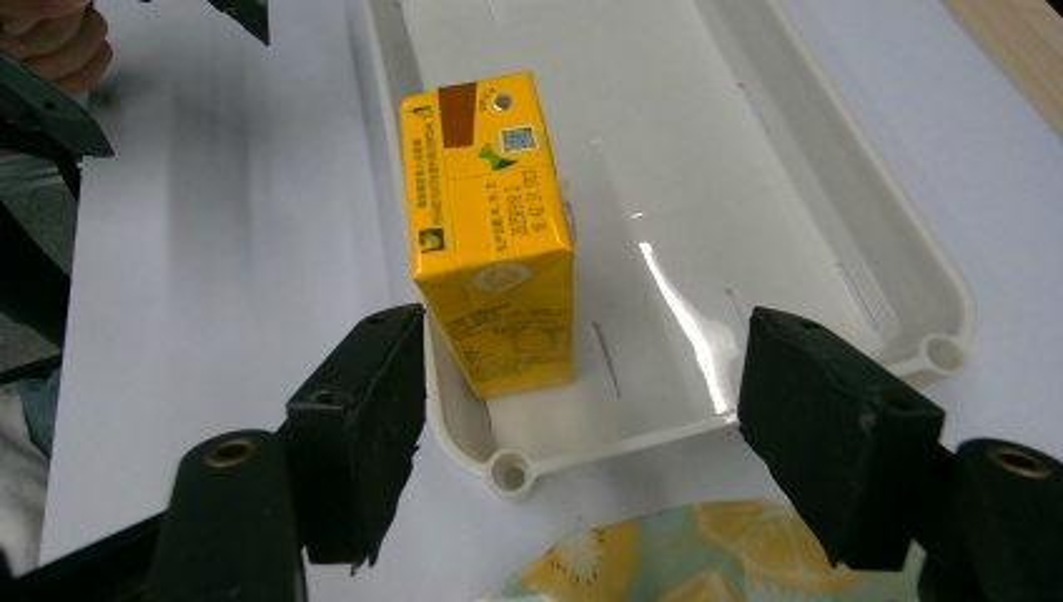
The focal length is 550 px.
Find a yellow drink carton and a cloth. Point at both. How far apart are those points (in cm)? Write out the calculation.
Yellow drink carton: at (485, 209), depth ≈ 14.1 cm
Cloth: at (725, 550), depth ≈ 15.1 cm
Offset in the image plane ≈ 11.4 cm
Depth offset = 15.1 − 14.1 = 1.0 cm
Distance = √(offset in the image plane² + depth offset²) = √(11.4² + 1.0²) = 11.4 cm
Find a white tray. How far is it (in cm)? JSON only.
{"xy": [743, 209], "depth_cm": 27.0}
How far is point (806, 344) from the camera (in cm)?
8.3
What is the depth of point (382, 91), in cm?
26.0
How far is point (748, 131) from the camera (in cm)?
29.3
